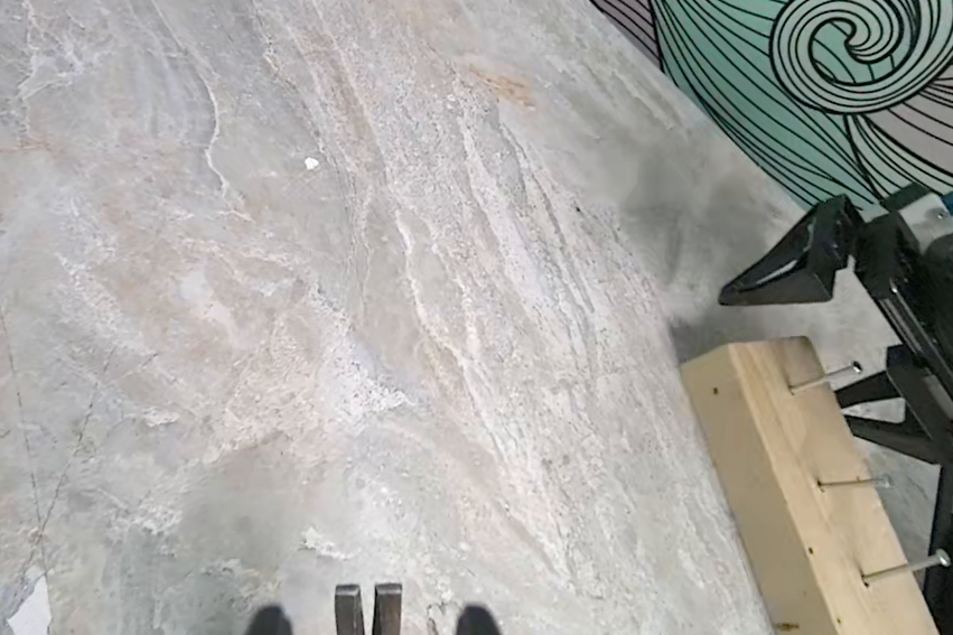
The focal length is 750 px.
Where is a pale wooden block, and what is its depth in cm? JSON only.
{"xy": [813, 543], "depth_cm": 41.6}
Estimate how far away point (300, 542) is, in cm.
34.3
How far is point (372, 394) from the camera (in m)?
0.39
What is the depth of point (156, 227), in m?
0.38
